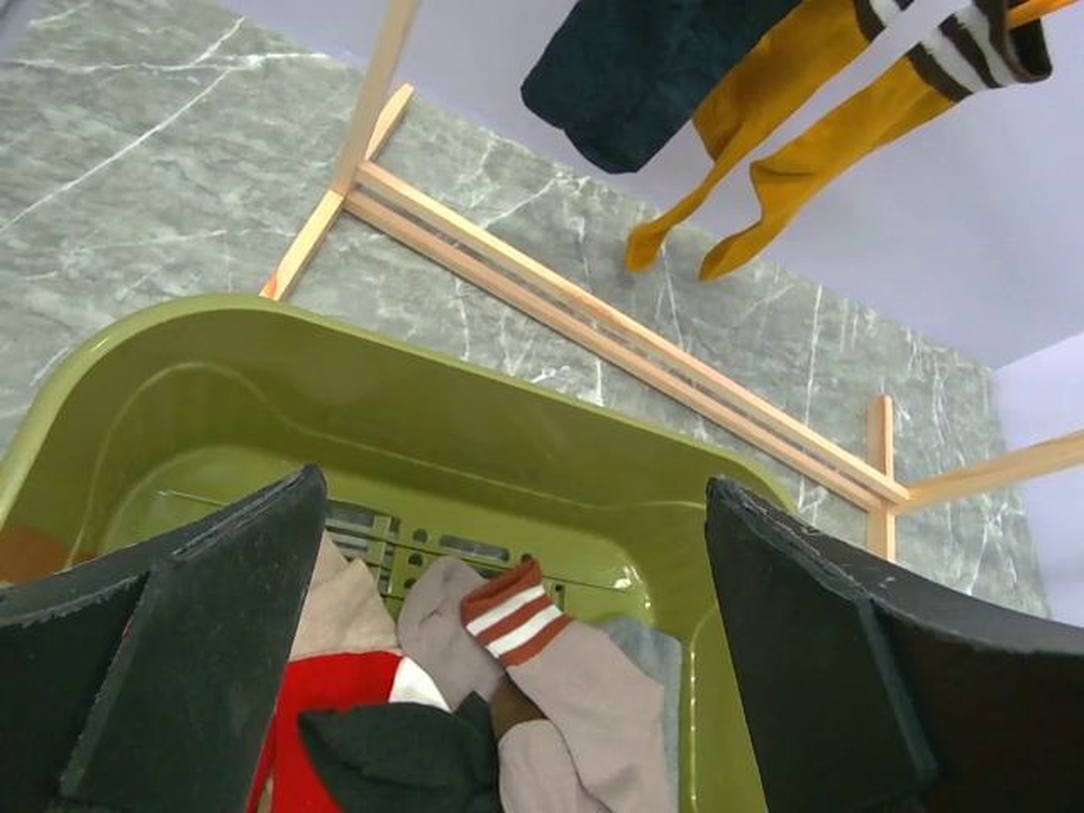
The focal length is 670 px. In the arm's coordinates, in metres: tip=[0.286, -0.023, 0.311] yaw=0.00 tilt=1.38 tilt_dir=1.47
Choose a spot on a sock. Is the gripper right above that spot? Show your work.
Sock: pixel (603, 707)
Going straight down, the gripper lands at: (289, 645)
Gap right in the image ≈ 0.176 m
Gap up in the image ≈ -0.029 m
Image right, in the arm's axes = (cos(yaw), sin(yaw)) = (cos(0.00), sin(0.00)) = (1.000, 0.000)
Image up, in the arm's axes = (-sin(yaw), cos(yaw)) = (0.000, 1.000)
Move = gap right * image right + gap up * image up = 0.176 * (1.000, 0.000) + (-0.029) * (0.000, 1.000) = (0.176, -0.029) m
Goal = tip + move = (0.286, -0.023) + (0.176, -0.029) = (0.462, -0.052) m
Length of the move = sqrt(0.176^2 + (-0.029)^2) = 0.178 m
Lined up (within 0.02 m)? 0.178 >= 0.02, so no
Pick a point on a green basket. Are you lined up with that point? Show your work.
Green basket: pixel (205, 397)
Going straight down, the gripper lands at: (289, 645)
Gap right in the image ≈ -0.074 m
Gap up in the image ≈ 0.101 m
Image right, in the arm's axes = (cos(yaw), sin(yaw)) = (cos(0.00), sin(0.00)) = (1.000, 0.000)
Image up, in the arm's axes = (-sin(yaw), cos(yaw)) = (0.000, 1.000)
Move = gap right * image right + gap up * image up = -0.074 * (1.000, 0.000) + 0.101 * (0.000, 1.000) = (-0.074, 0.101) m
Goal = tip + move = (0.286, -0.023) + (-0.074, 0.101) = (0.212, 0.078) m
Length of the move = sqrt((-0.074)^2 + 0.101^2) = 0.125 m
Lined up (within 0.02 m)? 0.125 >= 0.02, so no
